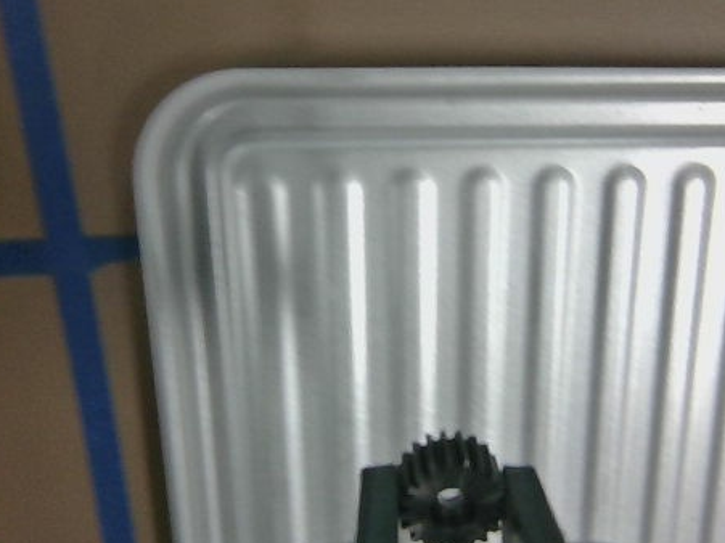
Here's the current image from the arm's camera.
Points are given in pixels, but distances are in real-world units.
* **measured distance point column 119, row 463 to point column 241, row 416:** 3.9 centimetres
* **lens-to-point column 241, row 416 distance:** 21.9 centimetres
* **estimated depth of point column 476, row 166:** 20.1 centimetres
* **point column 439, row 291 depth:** 21.1 centimetres
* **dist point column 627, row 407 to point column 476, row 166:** 8.9 centimetres
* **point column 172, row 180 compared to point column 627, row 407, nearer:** Point column 172, row 180
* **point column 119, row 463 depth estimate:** 22.3 centimetres
